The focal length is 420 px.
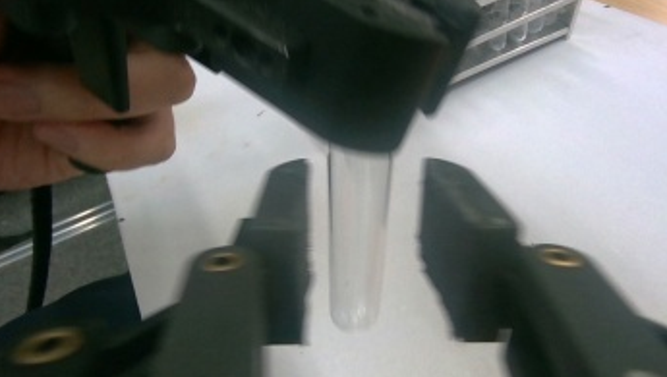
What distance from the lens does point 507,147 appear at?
0.30 metres

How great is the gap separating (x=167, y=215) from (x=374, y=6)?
0.840 feet

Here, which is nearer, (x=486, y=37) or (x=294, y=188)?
(x=294, y=188)

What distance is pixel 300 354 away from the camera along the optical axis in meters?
0.21

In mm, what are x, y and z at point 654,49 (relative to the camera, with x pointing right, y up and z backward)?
(277, 120, -361)

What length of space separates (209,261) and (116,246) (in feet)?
3.99

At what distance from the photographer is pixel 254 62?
0.08 meters

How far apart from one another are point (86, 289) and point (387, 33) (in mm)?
336

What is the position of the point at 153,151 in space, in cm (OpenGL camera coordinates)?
(-6.6, 1.3, -15.4)

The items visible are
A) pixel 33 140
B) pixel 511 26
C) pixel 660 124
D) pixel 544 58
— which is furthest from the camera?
pixel 544 58

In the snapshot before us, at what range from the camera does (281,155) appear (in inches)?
12.50

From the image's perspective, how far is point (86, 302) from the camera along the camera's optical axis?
0.29m

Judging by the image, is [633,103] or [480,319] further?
[633,103]

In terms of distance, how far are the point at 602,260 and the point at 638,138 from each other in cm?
11.6

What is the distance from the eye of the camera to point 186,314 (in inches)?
2.37

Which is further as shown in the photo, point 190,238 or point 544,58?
point 544,58

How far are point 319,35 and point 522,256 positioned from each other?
0.163ft

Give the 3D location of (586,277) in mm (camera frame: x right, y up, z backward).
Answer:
(40, -14, -65)

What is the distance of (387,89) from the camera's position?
0.07 meters

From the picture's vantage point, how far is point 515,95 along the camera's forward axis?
1.103ft

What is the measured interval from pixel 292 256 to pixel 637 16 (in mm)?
477

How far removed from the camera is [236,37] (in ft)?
0.24

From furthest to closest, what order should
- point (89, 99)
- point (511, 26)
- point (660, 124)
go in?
point (511, 26) > point (660, 124) > point (89, 99)
